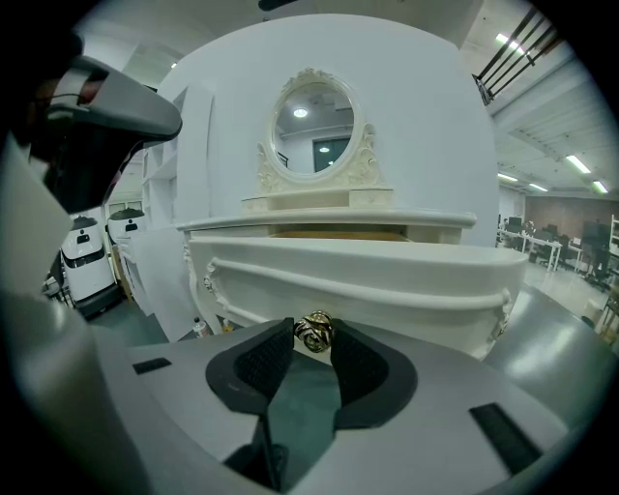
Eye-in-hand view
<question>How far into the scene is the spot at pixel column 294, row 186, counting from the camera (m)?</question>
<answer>It's about 0.695 m away.</answer>
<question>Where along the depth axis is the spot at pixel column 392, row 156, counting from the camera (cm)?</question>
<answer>The spot at pixel column 392, row 156 sits about 54.4 cm away.</answer>
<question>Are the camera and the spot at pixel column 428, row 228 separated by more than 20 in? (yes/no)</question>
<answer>No</answer>
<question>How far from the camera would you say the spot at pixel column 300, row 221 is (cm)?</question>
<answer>About 31.1 cm from the camera.</answer>
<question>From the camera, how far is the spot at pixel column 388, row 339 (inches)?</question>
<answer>The camera is 2.8 in from the spot at pixel column 388, row 339.</answer>
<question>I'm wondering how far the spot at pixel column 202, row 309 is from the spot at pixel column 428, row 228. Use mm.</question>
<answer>It's about 872 mm.</answer>
